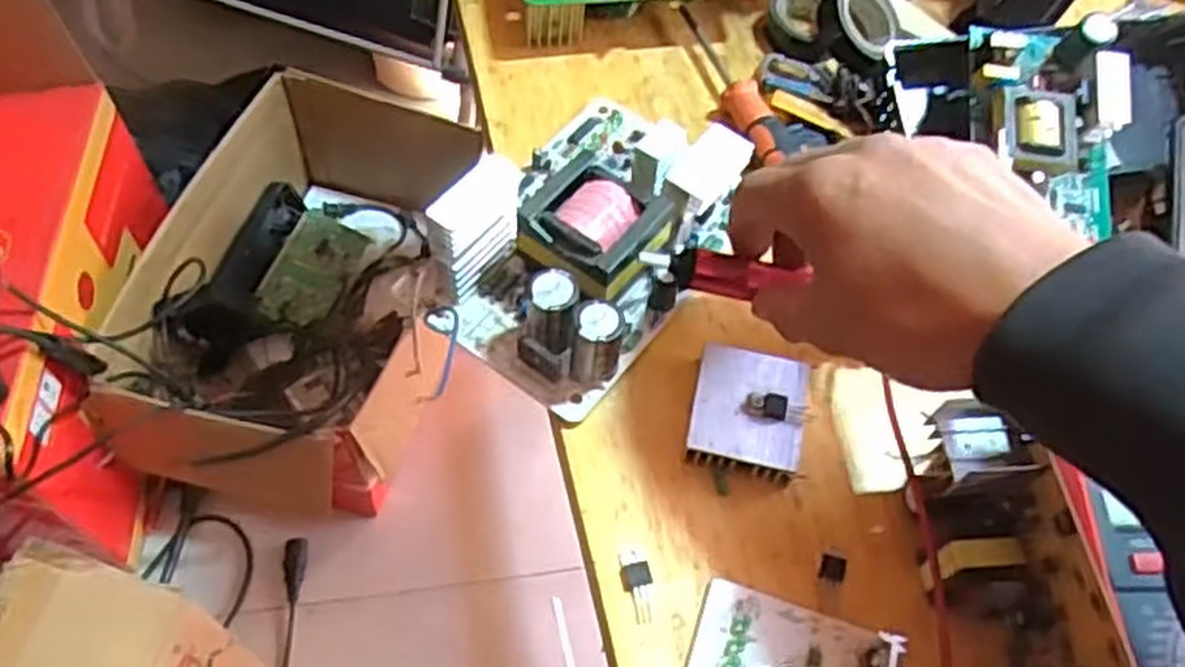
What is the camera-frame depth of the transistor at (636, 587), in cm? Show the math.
Opposite edges: (630, 550), (647, 623)
Actual size across the line of sight ≈ 2.9 cm
Size in the image = √((647 - 630)² + (623 - 550)²) = 75 px
Focal length ≈ 920 px
Distance from the camera = focal length · actual size / size in the image = 920 · 2.9 / 75 = 35.6 cm
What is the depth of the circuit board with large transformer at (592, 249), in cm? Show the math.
Opposite edges: (719, 126), (507, 378)
Actual size across the line of sight ≈ 15.4 cm
Size in the image = √((719 - 507)² + (378 - 126)²) = 329 px
Distance from the camera = focal length · actual size / size in the image = 920 · 15.4 / 329 = 43.1 cm
